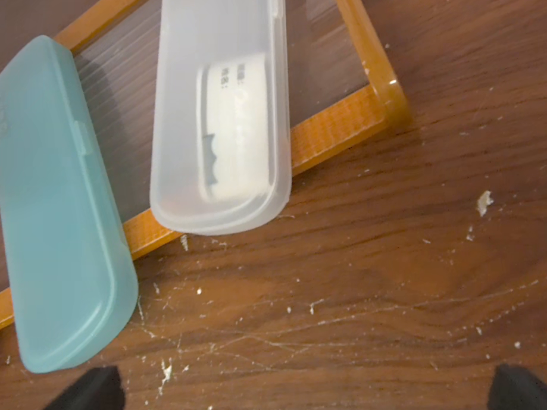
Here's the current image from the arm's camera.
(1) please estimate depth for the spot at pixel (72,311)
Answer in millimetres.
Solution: Around 226 mm
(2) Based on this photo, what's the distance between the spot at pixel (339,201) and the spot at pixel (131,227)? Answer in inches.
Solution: Around 4.9 in
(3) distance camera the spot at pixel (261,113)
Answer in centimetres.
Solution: Around 18.6 cm
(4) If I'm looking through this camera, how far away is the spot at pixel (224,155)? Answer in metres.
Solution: Around 0.192 m
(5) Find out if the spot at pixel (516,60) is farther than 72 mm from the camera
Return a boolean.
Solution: True
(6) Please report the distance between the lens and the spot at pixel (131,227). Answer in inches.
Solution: Around 9.5 in
